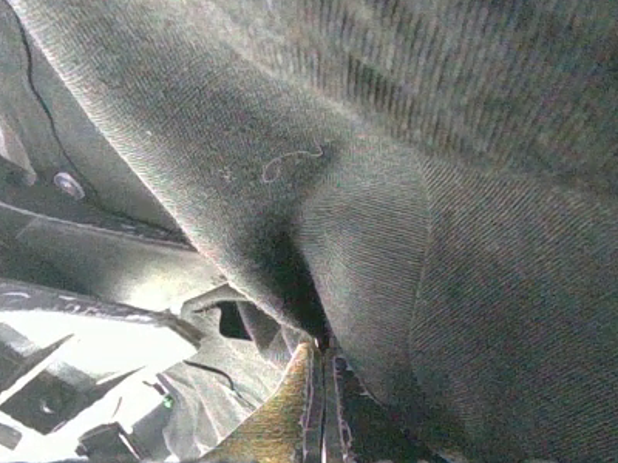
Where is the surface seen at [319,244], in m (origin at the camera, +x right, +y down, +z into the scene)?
(0.002, 0.003, 0.119)

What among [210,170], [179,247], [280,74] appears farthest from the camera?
[179,247]

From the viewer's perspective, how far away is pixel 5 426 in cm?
20.6

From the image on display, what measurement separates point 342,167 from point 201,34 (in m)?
0.031

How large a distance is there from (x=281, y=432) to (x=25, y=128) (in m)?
0.179

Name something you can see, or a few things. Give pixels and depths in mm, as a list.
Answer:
- clothing [572,212]: 72 mm

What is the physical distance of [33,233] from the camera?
20.3 cm

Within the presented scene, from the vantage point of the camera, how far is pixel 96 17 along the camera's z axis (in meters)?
0.115

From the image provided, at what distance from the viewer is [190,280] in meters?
0.195

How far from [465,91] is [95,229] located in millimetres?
152

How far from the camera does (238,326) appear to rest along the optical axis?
221 millimetres

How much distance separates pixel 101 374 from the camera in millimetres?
193

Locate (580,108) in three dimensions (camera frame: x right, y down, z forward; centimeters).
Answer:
(2.7, -1.2, 6.1)

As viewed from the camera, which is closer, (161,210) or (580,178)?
(580,178)

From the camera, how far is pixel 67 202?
20.5 cm

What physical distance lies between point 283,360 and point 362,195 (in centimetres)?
11.0

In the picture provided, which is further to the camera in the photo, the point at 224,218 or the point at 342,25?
the point at 224,218

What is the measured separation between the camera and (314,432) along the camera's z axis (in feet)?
0.322
